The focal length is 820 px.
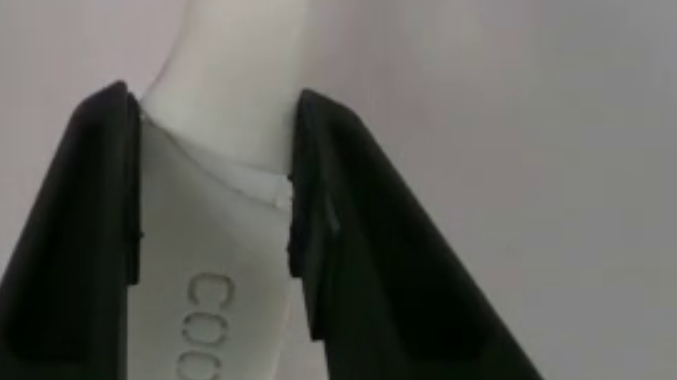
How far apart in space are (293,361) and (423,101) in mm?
67

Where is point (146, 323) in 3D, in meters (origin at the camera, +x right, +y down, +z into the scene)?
(-0.031, 0.022, 0.131)

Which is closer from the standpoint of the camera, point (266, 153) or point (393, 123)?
point (266, 153)

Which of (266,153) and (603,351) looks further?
(603,351)

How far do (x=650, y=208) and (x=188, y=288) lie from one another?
4.90 inches

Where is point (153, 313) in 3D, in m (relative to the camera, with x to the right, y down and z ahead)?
(-0.030, 0.020, 0.131)

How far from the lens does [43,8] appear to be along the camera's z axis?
171 millimetres

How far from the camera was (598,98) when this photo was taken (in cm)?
20.4

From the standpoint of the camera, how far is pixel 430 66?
0.193 metres

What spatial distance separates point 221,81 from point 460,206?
0.312 ft

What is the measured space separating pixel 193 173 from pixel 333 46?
0.074 m

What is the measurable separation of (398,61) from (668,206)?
2.86 inches

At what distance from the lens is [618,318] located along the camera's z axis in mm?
213

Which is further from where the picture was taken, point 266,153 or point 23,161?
point 23,161

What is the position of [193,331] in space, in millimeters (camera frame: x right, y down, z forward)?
(-24, 23, 135)

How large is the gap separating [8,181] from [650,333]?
0.155 meters

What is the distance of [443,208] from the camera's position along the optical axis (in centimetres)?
19.9

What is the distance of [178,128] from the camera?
0.397ft

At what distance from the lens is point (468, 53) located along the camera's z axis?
195 millimetres

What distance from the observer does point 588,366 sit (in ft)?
0.700

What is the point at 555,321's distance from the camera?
8.26 inches
